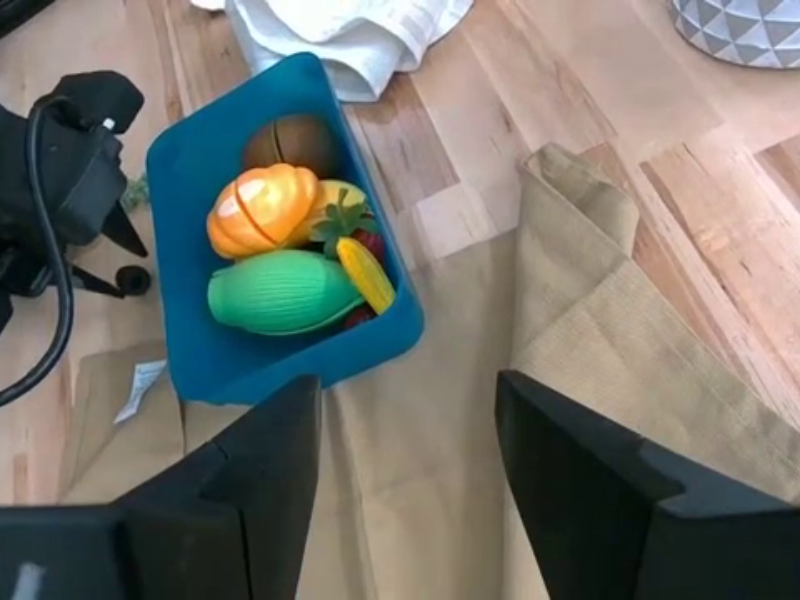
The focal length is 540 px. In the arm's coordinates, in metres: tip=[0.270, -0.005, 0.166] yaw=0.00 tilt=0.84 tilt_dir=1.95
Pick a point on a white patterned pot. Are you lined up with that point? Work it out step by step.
White patterned pot: at (777, 34)
Spot straight below the gripper: (527, 474)
Error right in the picture ≈ 0.141 m
Error up in the picture ≈ 0.193 m
Picture right, in the arm's axes = (cos(yaw), sin(yaw)) = (cos(0.00), sin(0.00)) = (1.000, 0.000)
Picture up, in the arm's axes = (-sin(yaw), cos(yaw)) = (0.000, 1.000)
Move = error right · picture right + error up · picture up = 0.141 · (1.000, 0.000) + 0.193 · (0.000, 1.000) = (0.141, 0.193) m
Goal = tip + move = (0.270, -0.005) + (0.141, 0.193) = (0.411, 0.188) m
Distance to move = √(0.141² + 0.193²) = 0.239 m
Lined up (within 0.02 m)? 0.239 ≥ 0.02, so no
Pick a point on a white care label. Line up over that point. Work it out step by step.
White care label: at (147, 369)
Spot straight below the gripper: (527, 474)
Error right in the picture ≈ -0.237 m
Error up in the picture ≈ 0.073 m
Picture right, in the arm's axes = (cos(yaw), sin(yaw)) = (cos(0.00), sin(0.00)) = (1.000, 0.000)
Picture up, in the arm's axes = (-sin(yaw), cos(yaw)) = (0.000, 1.000)
Move = error right · picture right + error up · picture up = -0.237 · (1.000, 0.000) + 0.073 · (0.000, 1.000) = (-0.237, 0.073) m
Goal = tip + move = (0.270, -0.005) + (-0.237, 0.073) = (0.033, 0.068) m
Distance to move = √((-0.237)² + 0.073²) = 0.248 m
Lined up before the move (within 0.02 m)? 0.248 ≥ 0.02, so no
